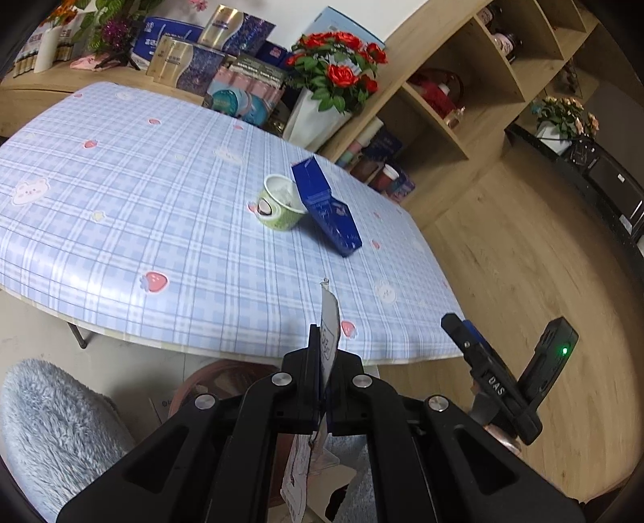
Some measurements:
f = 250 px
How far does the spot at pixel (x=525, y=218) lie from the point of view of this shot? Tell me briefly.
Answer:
From where the picture was taken, the spot at pixel (x=525, y=218) is about 25in away.
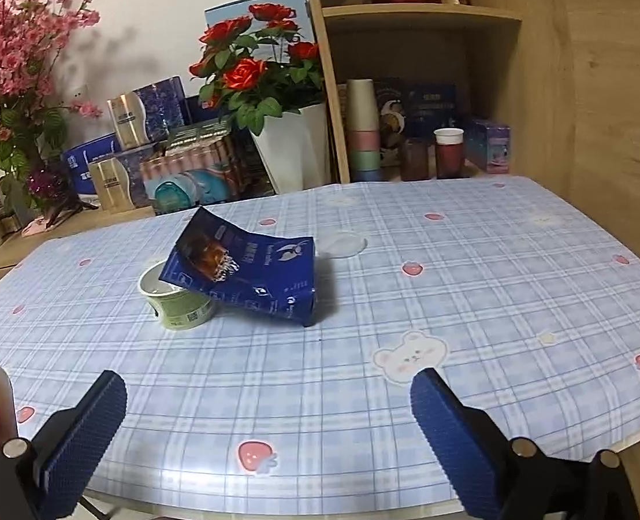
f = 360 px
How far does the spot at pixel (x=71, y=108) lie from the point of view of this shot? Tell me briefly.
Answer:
From where the picture was taken, the spot at pixel (x=71, y=108) is about 34in away.
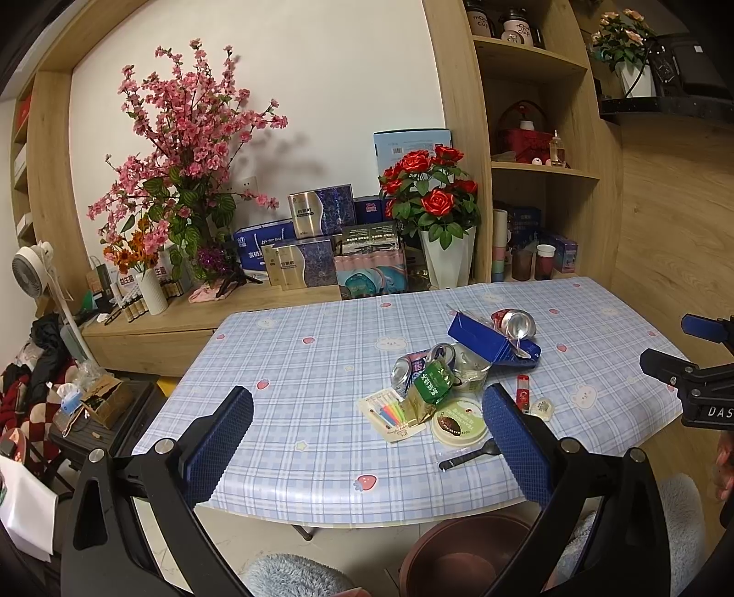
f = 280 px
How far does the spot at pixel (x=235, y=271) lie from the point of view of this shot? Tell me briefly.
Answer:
From where the picture was taken, the spot at pixel (x=235, y=271) is about 42in away.
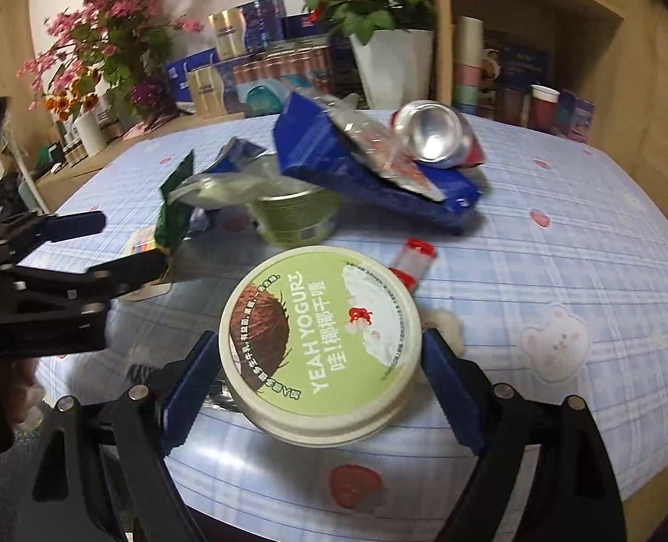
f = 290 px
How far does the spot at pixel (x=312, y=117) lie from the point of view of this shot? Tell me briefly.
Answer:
From where the picture was taken, the spot at pixel (x=312, y=117) is about 6in away.
